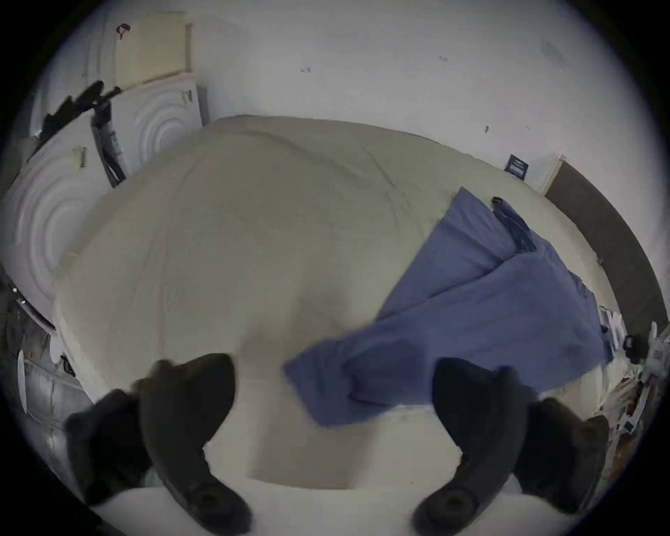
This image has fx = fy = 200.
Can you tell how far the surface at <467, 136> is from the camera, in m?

I'd say 0.746 m.

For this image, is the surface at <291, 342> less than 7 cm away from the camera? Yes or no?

No

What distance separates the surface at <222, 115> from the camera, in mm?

About 819 mm from the camera.

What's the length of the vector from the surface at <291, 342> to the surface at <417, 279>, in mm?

Straight line: 150 mm.

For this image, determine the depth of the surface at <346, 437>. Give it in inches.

Estimated at 4.6 in.

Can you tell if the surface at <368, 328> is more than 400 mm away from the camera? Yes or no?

No

